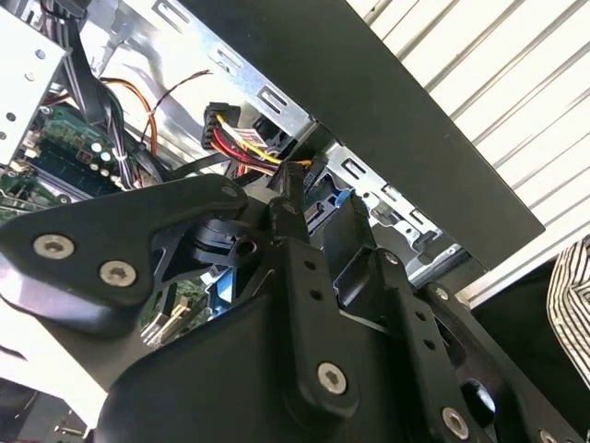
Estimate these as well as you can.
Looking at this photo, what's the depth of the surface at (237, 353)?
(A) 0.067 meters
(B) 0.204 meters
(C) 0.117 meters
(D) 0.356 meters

A

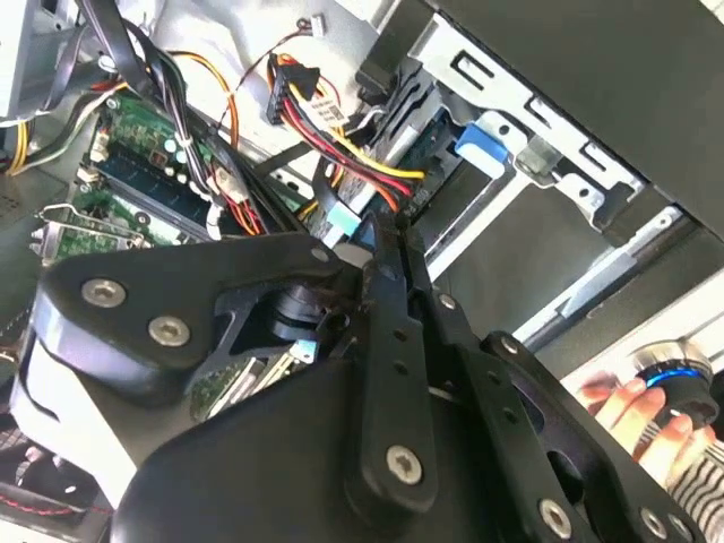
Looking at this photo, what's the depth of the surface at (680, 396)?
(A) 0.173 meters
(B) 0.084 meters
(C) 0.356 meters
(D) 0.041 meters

C

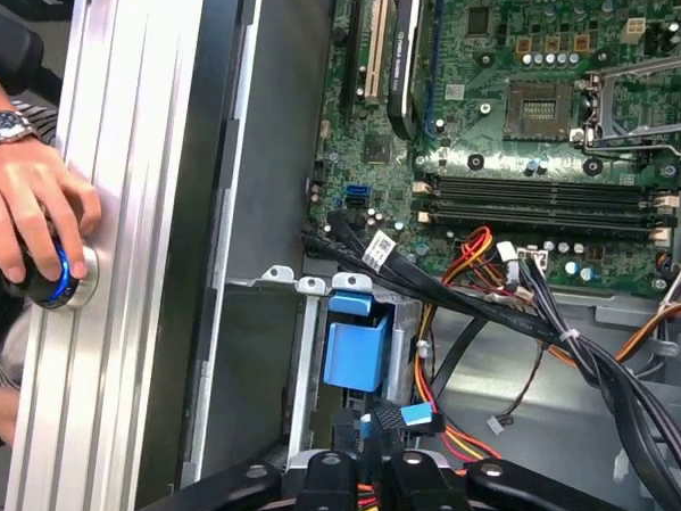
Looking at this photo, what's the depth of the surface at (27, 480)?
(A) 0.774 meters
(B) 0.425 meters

B

